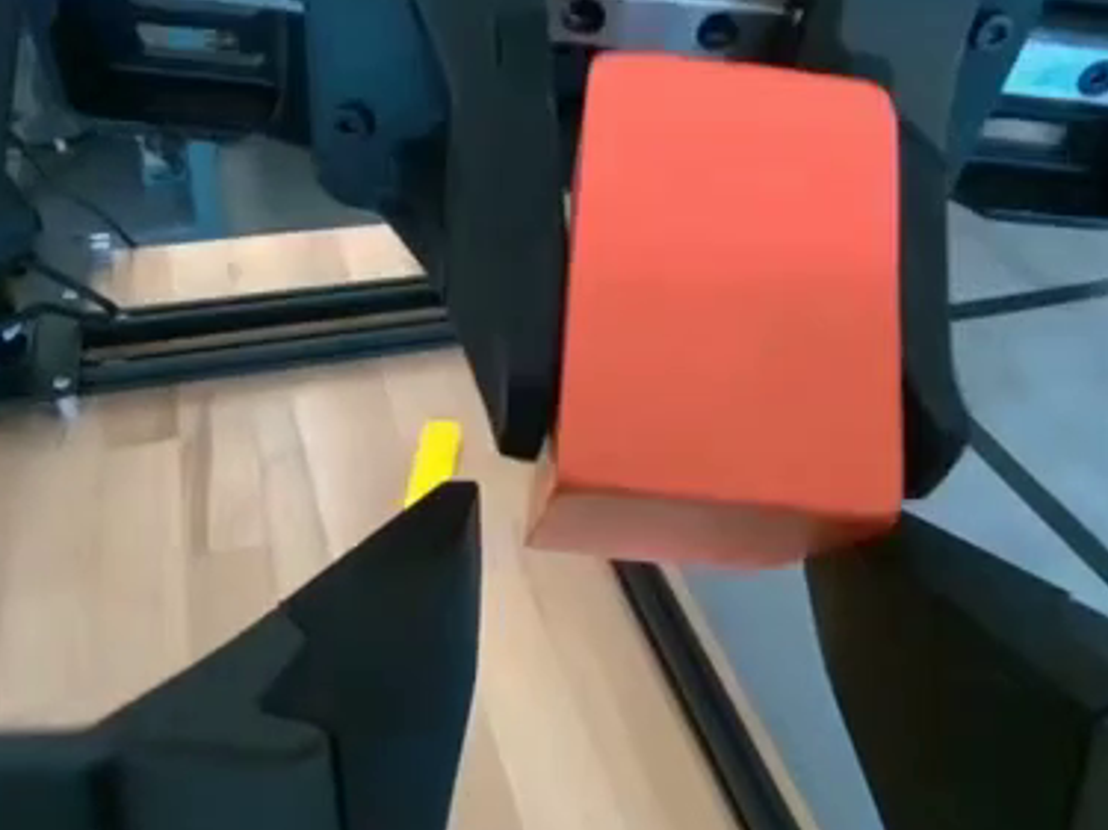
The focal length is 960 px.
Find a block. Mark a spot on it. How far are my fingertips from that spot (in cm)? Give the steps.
Where the fingertips would meet: pixel (665, 530), depth ≈ 10.9 cm
Block: pixel (725, 308), depth ≈ 8.9 cm
Ahead = object depth - fingertip depth = 8.9 - 10.9 = -2.0 cm
Right of the fingertips ≈ 0.4 cm
Down from the fingertips ≈ -2.4 cm
Total distance = √(ahead² + right² + down²) = √((-2.0)² + 0.4² + (-2.4)²) = 3.1 cm
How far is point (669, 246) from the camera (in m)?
0.091
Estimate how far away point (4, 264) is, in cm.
61.3
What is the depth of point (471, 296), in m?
0.102
